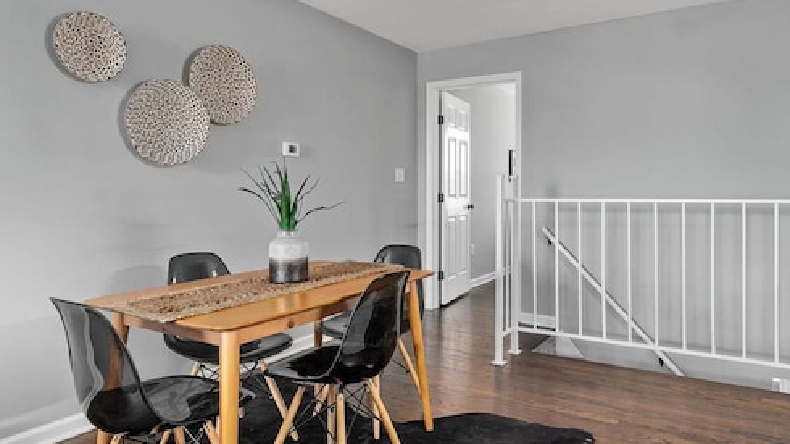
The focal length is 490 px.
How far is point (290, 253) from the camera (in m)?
2.15
